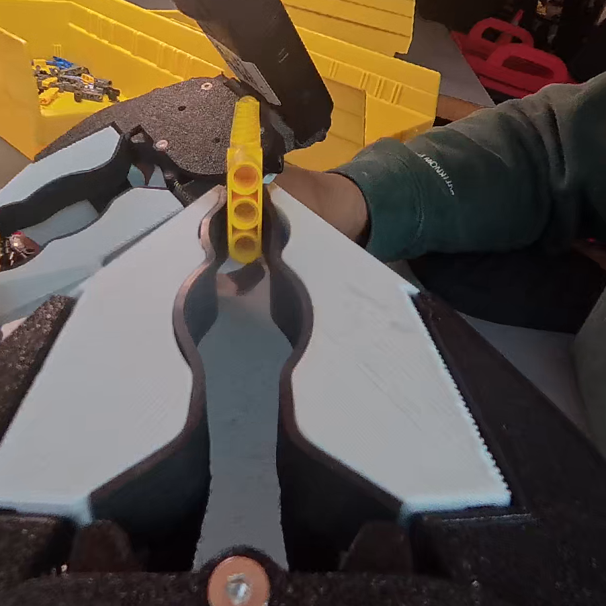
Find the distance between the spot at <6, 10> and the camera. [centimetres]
56.5
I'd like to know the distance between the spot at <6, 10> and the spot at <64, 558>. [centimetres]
70.0
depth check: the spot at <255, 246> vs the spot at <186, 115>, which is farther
spot at <186, 115>
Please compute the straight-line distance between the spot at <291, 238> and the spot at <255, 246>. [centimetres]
1.7
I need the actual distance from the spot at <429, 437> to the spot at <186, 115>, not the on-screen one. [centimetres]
21.0
